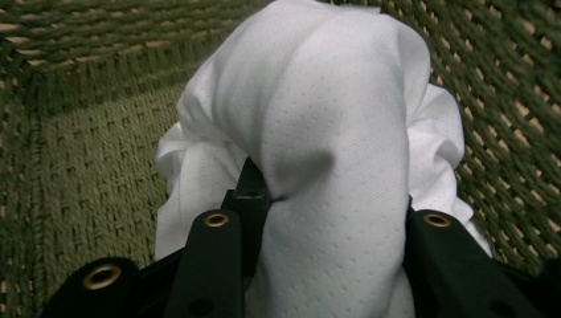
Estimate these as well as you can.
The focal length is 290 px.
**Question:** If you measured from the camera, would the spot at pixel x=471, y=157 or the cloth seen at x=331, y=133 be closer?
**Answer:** The cloth seen at x=331, y=133, I think.

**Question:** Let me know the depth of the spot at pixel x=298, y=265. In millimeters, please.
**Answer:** Looks like 70 millimeters.

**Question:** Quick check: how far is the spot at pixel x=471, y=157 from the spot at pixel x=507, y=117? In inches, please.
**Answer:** It comes to 1.2 inches.

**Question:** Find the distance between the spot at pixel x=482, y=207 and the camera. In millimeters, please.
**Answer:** I'd say 166 millimeters.

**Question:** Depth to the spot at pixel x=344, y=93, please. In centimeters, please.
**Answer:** Close to 7.3 centimeters.

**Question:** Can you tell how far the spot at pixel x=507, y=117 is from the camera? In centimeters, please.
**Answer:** It's about 13.6 centimeters away.

